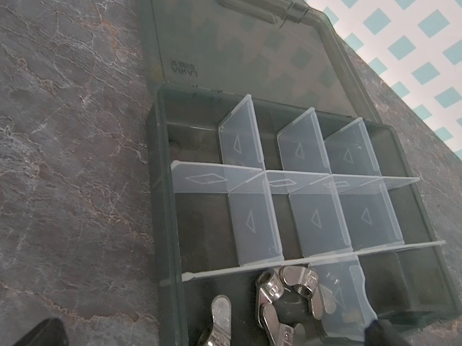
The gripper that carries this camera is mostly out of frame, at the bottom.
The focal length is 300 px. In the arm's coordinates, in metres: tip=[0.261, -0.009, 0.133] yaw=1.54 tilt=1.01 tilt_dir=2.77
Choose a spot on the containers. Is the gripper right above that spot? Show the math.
Containers: at (252, 223)
Going straight down, the gripper lands at: (115, 333)
Offset right in the image ≈ 0.088 m
Offset up in the image ≈ 0.071 m
Image right, in the arm's axes = (cos(yaw), sin(yaw)) = (cos(1.54), sin(1.54)) = (0.031, 1.000)
Image up, in the arm's axes = (-sin(yaw), cos(yaw)) = (-1.000, 0.031)
Move = offset right × image right + offset up × image up = 0.088 × (0.031, 1.000) + 0.071 × (-1.000, 0.031) = (-0.068, 0.090) m
Goal = tip + move = (0.261, -0.009) + (-0.068, 0.090) = (0.193, 0.081) m
Distance to move = √((-0.068)² + 0.090²) = 0.113 m
Lined up (within 0.02 m)? 0.113 ≥ 0.02, so no
